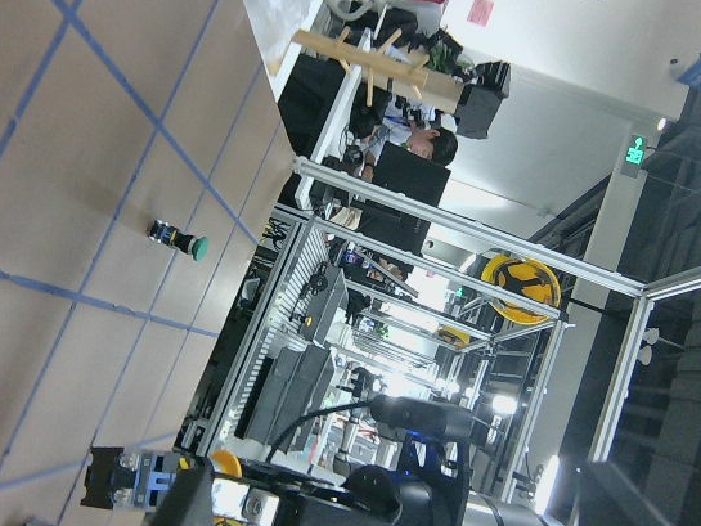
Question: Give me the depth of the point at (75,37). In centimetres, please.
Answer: Roughly 55.9 cm

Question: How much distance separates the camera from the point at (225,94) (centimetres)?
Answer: Roughly 95.0 cm

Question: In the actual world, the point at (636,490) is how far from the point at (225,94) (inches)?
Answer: Roughly 36.2 in

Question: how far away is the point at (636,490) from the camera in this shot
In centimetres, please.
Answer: Roughly 12.8 cm

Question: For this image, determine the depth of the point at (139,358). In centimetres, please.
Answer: Roughly 101.6 cm

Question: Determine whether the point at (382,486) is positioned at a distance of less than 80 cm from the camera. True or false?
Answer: True

